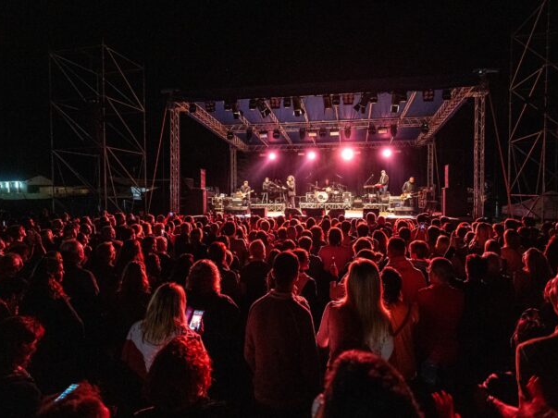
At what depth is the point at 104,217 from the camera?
8.69m

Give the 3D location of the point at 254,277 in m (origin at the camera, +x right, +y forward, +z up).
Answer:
(-0.27, 4.02, -0.77)

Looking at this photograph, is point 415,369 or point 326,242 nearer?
point 415,369

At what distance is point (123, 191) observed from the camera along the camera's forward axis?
96.5 ft

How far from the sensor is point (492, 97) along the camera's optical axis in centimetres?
1628

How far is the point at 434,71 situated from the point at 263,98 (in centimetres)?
563

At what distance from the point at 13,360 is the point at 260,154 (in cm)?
2285

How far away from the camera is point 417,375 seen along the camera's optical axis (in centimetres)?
288

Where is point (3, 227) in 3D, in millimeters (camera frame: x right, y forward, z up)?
(-5810, 7762, -399)

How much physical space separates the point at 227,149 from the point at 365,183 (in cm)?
942

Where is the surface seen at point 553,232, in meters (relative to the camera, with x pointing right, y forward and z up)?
(5.02, 6.48, -0.43)

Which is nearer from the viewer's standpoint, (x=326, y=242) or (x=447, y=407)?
(x=447, y=407)

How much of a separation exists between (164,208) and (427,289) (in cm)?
1549

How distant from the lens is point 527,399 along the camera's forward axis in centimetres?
175

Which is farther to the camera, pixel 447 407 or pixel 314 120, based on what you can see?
pixel 314 120

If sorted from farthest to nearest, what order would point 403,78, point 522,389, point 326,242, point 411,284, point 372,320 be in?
point 403,78 → point 326,242 → point 411,284 → point 372,320 → point 522,389

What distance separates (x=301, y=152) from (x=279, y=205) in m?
4.73

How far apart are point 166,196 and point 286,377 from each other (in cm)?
1634

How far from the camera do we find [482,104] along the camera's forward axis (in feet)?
38.7

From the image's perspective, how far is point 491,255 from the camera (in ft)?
11.5

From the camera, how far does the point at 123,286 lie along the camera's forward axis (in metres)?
3.03

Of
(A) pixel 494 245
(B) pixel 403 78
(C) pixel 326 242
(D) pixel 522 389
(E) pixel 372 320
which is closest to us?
(D) pixel 522 389

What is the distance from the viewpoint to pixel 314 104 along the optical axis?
1556 centimetres
